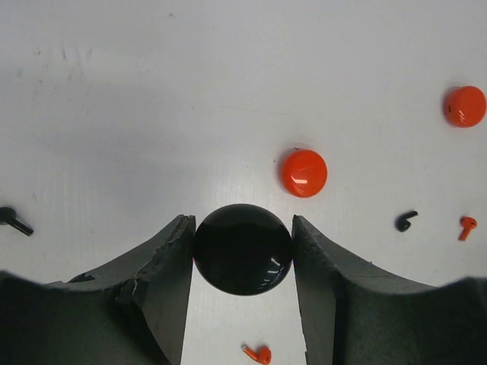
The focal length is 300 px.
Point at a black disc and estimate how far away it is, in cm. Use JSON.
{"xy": [242, 242], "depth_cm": 13.4}
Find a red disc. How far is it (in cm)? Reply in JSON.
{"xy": [305, 171], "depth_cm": 29.7}
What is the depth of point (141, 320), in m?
0.069
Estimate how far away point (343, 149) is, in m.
0.326
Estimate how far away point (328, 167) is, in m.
0.323
